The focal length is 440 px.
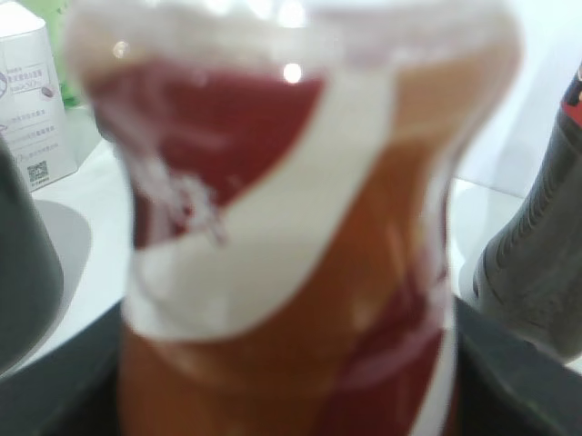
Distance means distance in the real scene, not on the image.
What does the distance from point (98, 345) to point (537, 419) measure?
0.068m

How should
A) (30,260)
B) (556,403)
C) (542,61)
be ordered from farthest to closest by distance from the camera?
(542,61) > (30,260) > (556,403)

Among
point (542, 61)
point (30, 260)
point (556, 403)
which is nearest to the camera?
point (556, 403)

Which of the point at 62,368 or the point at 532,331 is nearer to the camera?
the point at 62,368

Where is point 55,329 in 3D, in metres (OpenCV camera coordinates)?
(-0.104, 0.056, 0.197)

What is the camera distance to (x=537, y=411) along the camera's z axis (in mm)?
60

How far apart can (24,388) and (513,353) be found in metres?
0.076

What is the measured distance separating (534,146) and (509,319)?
13.6 centimetres

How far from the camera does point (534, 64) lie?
26.5 centimetres

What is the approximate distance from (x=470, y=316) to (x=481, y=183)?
9.94 inches

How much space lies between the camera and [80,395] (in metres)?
0.065

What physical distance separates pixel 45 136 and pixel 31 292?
0.345 ft

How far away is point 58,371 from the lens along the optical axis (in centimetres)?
7.0

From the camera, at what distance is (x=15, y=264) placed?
0.166m

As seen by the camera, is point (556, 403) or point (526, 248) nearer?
point (556, 403)

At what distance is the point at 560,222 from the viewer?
17.5cm

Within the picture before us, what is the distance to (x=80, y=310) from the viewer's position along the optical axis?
8.10 inches

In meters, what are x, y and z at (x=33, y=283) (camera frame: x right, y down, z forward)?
(-0.103, 0.033, 0.178)

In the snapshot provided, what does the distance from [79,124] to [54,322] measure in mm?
166

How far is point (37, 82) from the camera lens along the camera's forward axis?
228 mm

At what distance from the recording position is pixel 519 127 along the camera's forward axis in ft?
0.943

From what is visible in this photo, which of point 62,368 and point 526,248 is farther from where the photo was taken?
point 526,248

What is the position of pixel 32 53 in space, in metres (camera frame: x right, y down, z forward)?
(-0.127, -0.072, 0.219)
